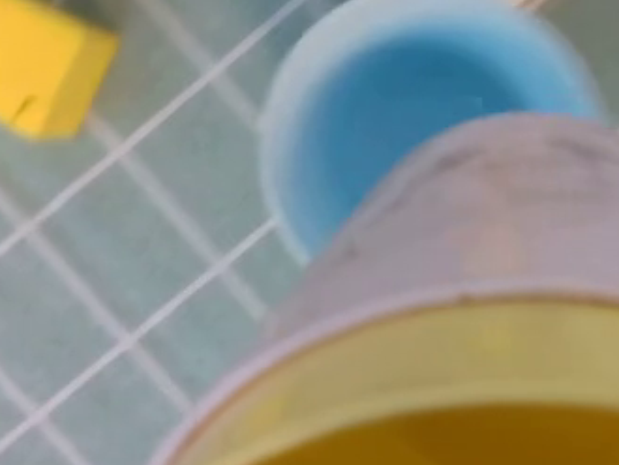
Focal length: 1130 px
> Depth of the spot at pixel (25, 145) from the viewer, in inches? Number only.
14.5
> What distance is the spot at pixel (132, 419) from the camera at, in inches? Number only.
14.7
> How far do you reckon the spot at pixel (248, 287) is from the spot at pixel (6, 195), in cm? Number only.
8.3
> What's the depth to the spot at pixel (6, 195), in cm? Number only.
37.3
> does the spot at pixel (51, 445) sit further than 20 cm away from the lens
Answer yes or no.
yes
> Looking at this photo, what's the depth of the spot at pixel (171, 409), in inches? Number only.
14.6
